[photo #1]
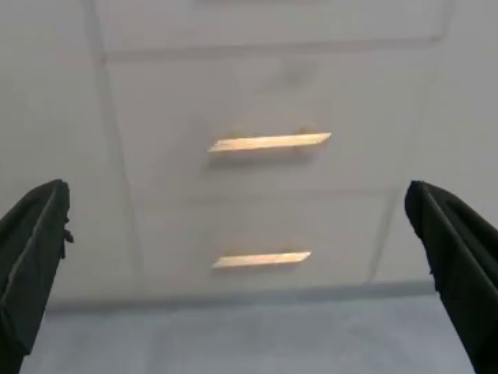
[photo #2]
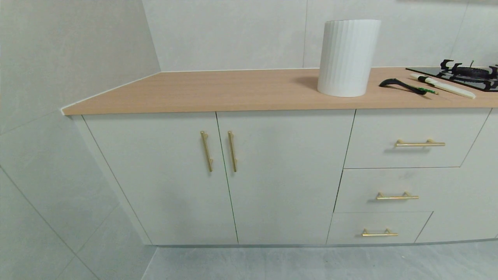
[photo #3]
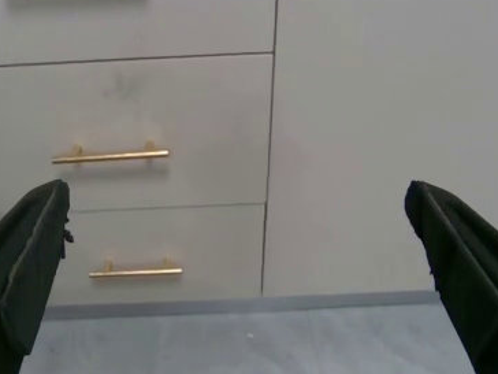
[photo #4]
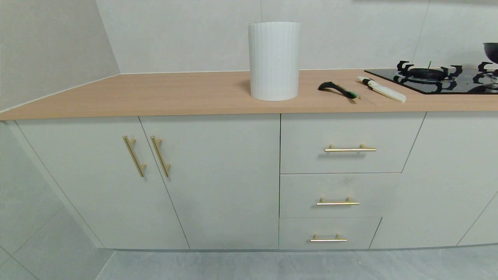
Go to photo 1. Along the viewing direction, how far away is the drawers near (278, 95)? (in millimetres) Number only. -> 590
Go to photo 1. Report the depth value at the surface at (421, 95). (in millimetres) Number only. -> 620
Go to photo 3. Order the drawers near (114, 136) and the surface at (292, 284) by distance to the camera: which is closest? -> drawers near (114, 136)
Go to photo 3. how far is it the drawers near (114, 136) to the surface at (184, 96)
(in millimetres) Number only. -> 108
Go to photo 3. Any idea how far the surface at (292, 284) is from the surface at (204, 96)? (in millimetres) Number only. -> 402
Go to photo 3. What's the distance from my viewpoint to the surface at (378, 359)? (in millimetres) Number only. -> 766
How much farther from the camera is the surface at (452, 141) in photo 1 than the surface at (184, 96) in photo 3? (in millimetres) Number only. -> 129
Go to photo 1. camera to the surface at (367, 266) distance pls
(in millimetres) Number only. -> 835
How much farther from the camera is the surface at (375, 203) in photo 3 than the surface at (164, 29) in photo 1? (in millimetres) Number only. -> 172
